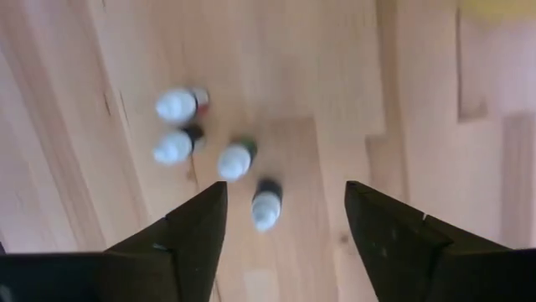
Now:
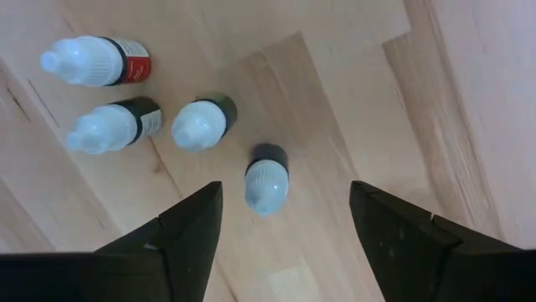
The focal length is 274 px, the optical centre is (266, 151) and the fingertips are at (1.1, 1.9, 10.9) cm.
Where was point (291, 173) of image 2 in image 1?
[283, 204]
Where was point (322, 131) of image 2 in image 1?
[310, 181]
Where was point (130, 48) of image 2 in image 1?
[200, 97]
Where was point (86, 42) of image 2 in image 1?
[182, 97]
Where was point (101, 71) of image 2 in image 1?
[185, 115]
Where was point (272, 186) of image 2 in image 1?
[269, 211]
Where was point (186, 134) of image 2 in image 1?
[227, 169]
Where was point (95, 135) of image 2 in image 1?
[169, 152]
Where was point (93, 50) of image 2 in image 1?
[185, 103]
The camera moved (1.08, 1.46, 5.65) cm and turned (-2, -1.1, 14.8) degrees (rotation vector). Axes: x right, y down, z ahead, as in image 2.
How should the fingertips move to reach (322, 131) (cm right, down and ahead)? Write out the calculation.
In image 1: (310, 181)
Lens distortion: small
With the camera's turn undone = (310, 181) rotated by (2, 1.1, -14.8) degrees = (320, 159)
Parallax in y = 159 - 131 = 28 px
Pixels from centre = 159 - 151 = 8 px
Depth = (focal length × move down - pixels from centre × move ahead) / parallax = (274 × 1.46 - 8 × 5.65) / 28 = (400.04 - 45.2) / 28 = 354.84 / 28 = 12.7 cm
Right of the camera = (x - centre x) × depth / focal length = (322 - 266) × 12.7 / 274 = 2.6 cm
Down from the camera = (y - centre y) × depth / focal length = (131 - 151) × 12.7 / 274 = -0.9 cm
Offset = (right, down, depth) - fingertips = (2.6, -0.9, 12.7) - (1.1, 1.9, 10.9) = (1.5, -2.8, 1.8) cm
If I closed now, would that point be between the fingertips? no
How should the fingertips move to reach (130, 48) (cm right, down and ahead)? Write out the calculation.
In image 1: (200, 97)
Lens distortion: small
With the camera's turn undone = (200, 97) rotated by (2, 1.1, -14.8) degrees = (192, 105)
Parallax in x = 192 - 130 = 62 px
Pixels from centre = 192 - 266 = -74 px
Depth = (focal length × move right - pixels from centre × move ahead) / parallax = (274 × 1.08 - (-74) × 5.65) / 62 = (295.92 - (-418.1)) / 62 = 714.02 / 62 = 11.5 cm
Right of the camera = (x - centre x) × depth / focal length = (130 - 266) × 11.5 / 274 = -5.7 cm
Down from the camera = (y - centre y) × depth / focal length = (48 - 151) × 11.5 / 274 = -4.3 cm
Offset = (right, down, depth) - fingertips = (-5.7, -4.3, 11.5) - (1.1, 1.9, 10.9) = (-6.8, -6.2, 0.6) cm
If I closed now, would that point be between the fingertips? no
